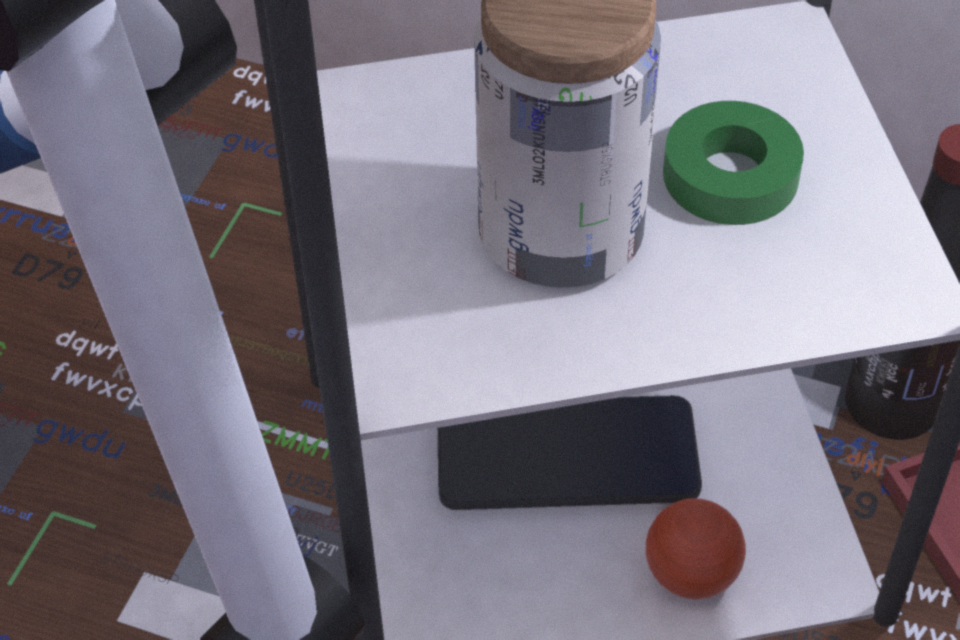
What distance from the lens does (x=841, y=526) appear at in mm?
1026

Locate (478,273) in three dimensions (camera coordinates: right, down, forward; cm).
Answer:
(-0.1, -2.2, 81.5)

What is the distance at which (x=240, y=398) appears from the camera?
0.677 m

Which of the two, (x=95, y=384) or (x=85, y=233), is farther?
(x=95, y=384)

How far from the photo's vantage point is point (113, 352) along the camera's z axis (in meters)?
1.125

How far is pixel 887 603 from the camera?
97.0 cm

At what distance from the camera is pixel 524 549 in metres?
1.019

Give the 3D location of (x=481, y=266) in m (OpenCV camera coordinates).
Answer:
(0.001, -0.026, 0.818)

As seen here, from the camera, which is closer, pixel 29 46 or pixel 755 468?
pixel 29 46

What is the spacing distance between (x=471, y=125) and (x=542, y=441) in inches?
10.04

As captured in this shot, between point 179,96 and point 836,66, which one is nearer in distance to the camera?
point 179,96

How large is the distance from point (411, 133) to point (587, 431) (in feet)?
0.885

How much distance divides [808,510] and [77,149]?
599mm

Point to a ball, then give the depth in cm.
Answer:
(695, 548), 95.6 cm

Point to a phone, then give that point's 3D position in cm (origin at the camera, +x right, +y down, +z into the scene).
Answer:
(573,456), at (5.7, 8.4, 105.1)

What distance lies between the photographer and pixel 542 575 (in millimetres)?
1008

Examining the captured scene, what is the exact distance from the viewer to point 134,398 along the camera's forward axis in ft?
3.613

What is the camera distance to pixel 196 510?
70.7cm

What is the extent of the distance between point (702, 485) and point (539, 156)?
371 millimetres
